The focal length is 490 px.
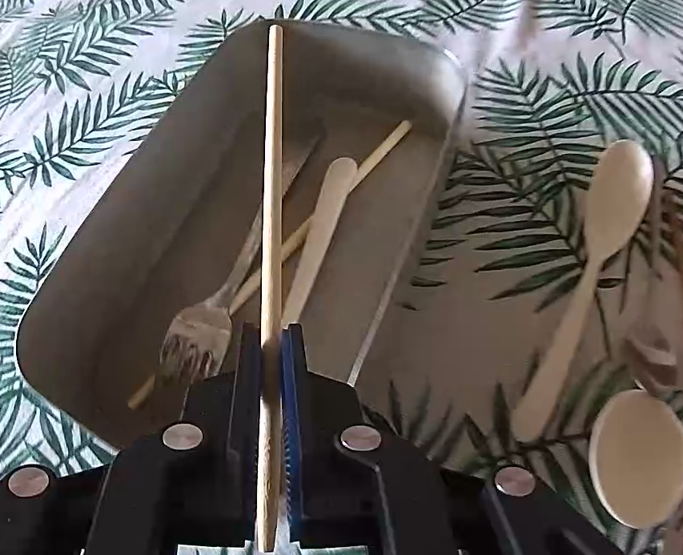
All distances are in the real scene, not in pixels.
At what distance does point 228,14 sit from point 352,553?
34.8 cm

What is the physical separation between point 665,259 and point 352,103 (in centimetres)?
18.6

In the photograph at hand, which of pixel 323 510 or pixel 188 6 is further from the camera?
pixel 188 6

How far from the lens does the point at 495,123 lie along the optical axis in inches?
9.99

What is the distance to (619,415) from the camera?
160 millimetres

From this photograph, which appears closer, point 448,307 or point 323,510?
point 323,510

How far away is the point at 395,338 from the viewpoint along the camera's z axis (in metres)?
0.205

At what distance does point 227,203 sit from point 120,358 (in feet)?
0.305

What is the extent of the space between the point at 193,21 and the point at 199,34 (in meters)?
0.024

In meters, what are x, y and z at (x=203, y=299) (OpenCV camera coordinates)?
(-0.062, 0.011, 0.218)

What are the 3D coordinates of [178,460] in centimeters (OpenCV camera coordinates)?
(-2.6, 3.1, 7.5)

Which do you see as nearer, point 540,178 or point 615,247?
point 615,247

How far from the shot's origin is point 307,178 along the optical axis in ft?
0.793

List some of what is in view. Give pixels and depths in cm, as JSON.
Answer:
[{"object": "wooden chopstick", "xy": [382, 152], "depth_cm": 24.2}, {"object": "grey metal tray", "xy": [114, 256], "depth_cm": 19.6}, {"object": "metal fork", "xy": [206, 328], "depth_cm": 19.4}, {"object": "cream utensil", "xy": [330, 208], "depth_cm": 22.3}, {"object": "cream ladle-shaped spoon", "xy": [642, 472], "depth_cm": 15.1}]

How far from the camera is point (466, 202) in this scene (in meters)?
0.232

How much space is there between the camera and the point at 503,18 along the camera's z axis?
11.76 inches

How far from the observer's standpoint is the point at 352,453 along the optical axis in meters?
0.082

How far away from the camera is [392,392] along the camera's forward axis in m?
0.195
